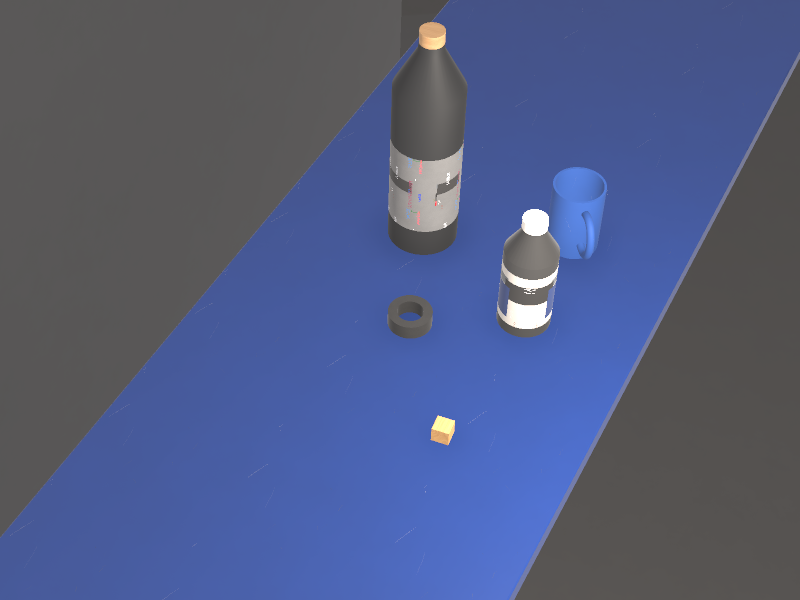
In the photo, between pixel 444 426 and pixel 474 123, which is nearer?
pixel 444 426

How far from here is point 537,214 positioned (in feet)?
5.593

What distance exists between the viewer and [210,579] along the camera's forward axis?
1552 millimetres

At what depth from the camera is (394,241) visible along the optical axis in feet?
6.223

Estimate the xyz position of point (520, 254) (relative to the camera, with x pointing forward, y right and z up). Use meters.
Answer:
(1.713, 0.137, 0.052)

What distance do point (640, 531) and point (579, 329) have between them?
103.9 cm

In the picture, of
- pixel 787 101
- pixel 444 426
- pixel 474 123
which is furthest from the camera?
pixel 787 101

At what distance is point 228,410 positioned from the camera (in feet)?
5.600

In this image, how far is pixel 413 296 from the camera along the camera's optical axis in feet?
5.945

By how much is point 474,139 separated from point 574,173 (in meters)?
0.218

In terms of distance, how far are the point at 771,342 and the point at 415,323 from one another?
1494 mm

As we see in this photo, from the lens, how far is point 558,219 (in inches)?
73.07

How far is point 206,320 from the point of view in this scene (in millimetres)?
1802

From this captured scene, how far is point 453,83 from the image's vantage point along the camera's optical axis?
1.723 metres

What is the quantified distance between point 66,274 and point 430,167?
0.612 metres

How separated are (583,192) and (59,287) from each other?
746mm

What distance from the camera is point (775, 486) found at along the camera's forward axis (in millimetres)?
2825

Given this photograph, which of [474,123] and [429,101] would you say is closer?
[429,101]

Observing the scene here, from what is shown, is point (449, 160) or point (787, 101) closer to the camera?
point (449, 160)

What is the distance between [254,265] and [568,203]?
39.3cm

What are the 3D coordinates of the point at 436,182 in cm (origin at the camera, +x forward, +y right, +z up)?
(180.3, 4.4, 14.0)

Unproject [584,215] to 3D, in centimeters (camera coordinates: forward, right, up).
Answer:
(182.7, 22.3, 10.2)

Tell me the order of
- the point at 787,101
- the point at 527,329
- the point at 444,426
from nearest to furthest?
the point at 444,426, the point at 527,329, the point at 787,101
